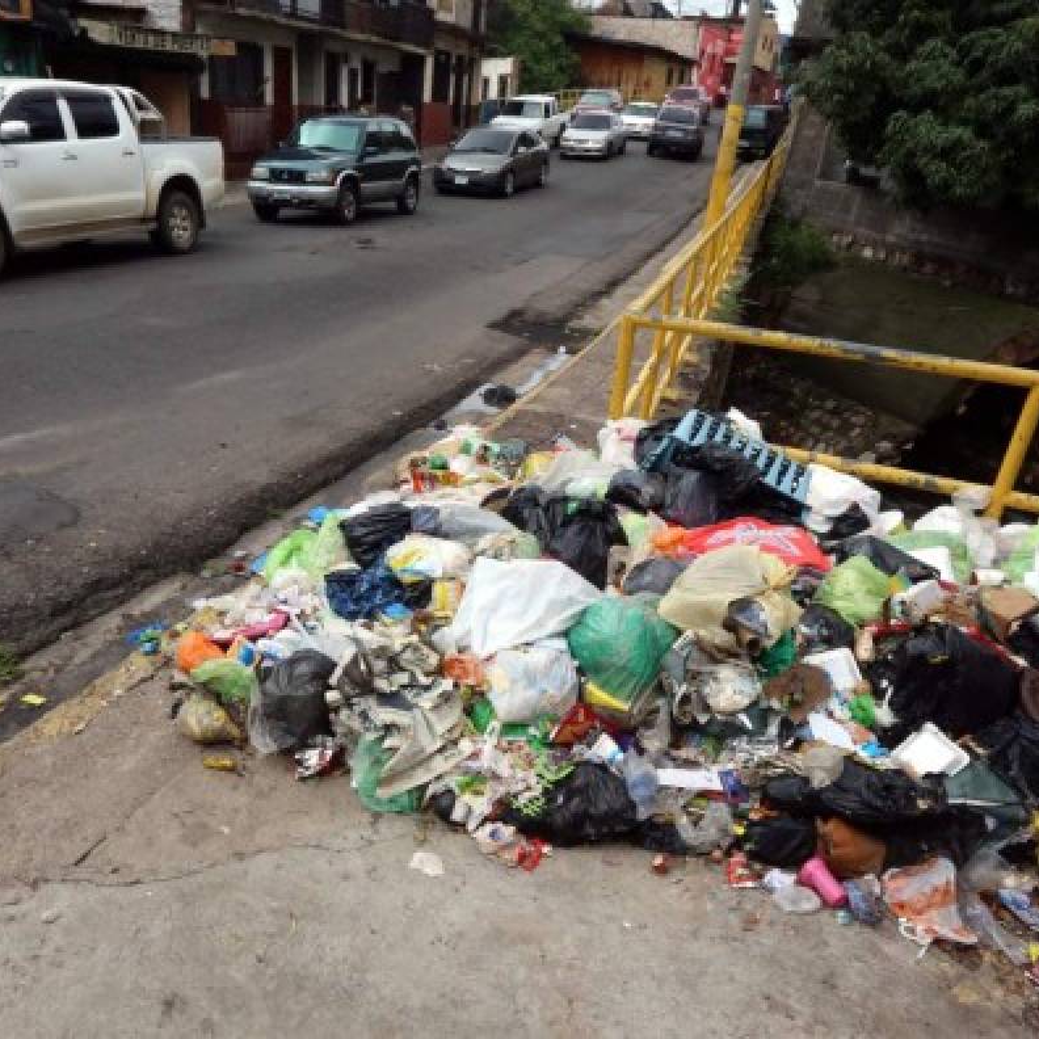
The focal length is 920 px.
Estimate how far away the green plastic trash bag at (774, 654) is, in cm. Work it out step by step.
Edge pixels: (758, 671), (798, 641)
Real size ≈ 17.9 cm
Size in pixels = √((798 - 758)² + (671 - 641)²) = 50 px
Depth = focal length · real size / size in pixels = 920 · 17.9 / 50 = 329.4 cm
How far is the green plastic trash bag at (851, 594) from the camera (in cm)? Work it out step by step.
Edge pixels: (825, 575), (882, 614)
Real size ≈ 27.6 cm
Size in pixels = √((882 - 825)² + (614 - 575)²) = 69 px
Depth = focal length · real size / size in pixels = 920 · 27.6 / 69 = 368.0 cm
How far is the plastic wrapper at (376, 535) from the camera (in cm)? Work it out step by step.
Edge pixels: (345, 545), (413, 516)
Real size ≈ 33.5 cm
Size in pixels = √((413 - 345)² + (545 - 516)²) = 74 px
Depth = focal length · real size / size in pixels = 920 · 33.5 / 74 = 416.5 cm
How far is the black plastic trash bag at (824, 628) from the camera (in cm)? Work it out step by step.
Edge pixels: (799, 628), (855, 628)
Real size ≈ 21.1 cm
Size in pixels = 855 - 799 = 56 px
Depth = focal length · real size / size in pixels = 920 · 21.1 / 56 = 346.6 cm
